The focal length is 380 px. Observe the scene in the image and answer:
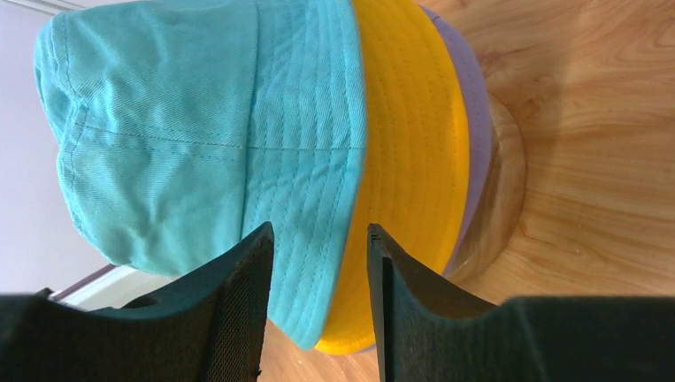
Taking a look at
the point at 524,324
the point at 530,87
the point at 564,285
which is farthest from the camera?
the point at 530,87

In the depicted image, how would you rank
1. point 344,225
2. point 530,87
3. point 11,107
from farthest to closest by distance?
1. point 11,107
2. point 530,87
3. point 344,225

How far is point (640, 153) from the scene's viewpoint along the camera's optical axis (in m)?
0.18

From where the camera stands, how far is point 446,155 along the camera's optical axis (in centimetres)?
17.2

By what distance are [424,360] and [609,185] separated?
0.19m

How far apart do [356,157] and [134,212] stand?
9.6 cm

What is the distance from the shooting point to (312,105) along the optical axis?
0.15 m

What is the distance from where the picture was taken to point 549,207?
21.6cm

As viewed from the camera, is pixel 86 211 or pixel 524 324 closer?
pixel 524 324

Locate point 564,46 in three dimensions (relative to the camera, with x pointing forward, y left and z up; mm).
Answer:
(222, -135, 86)

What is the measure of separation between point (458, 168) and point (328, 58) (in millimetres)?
76

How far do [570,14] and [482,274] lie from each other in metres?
0.17

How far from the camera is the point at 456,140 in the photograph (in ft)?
0.56

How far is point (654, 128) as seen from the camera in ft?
0.57

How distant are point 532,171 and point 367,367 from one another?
233mm

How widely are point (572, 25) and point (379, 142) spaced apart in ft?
0.50

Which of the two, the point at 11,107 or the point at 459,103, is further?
the point at 11,107

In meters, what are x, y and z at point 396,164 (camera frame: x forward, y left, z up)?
(0.166, -0.026, 0.012)

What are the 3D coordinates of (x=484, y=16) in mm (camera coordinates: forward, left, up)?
(284, -112, 133)

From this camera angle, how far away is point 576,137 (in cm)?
20.8

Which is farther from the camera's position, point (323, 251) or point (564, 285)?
point (564, 285)

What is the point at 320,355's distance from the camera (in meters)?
0.44

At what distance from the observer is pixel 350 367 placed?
377 millimetres
